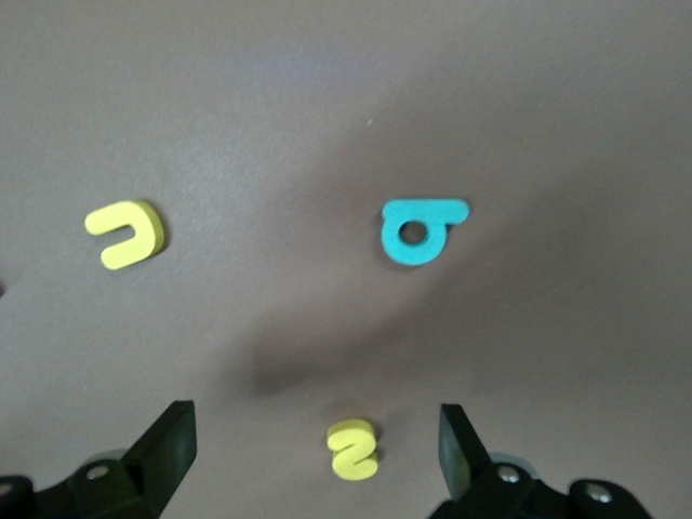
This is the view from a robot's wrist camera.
Input: Estimate the real-world distance between the spot at (387, 127) and the spot at (527, 95). [millimeters] Reply in plain English.
Output: My estimate is 53 mm.
Input: What's the as-the-crow-flies distance from the spot at (410, 200) to the spot at (595, 380), in millimeters? Reply in plain English.
Output: 111 mm
Input: Is the spot at (55, 444) more in the foreground than the spot at (387, 127)? Answer yes or no.
Output: No
Input: What's the camera's distance to the spot at (602, 225), in millimeters? Reply in plain English.
Output: It's 163 mm away.
Input: Length of the straight line joining the spot at (602, 225) and the spot at (375, 141), in millimeters? Reply in plain English.
Output: 95 mm or so.
Input: How far from the camera would you say the spot at (375, 141) is, in millimeters? Reply in plain English.
Output: Approximately 159 mm.
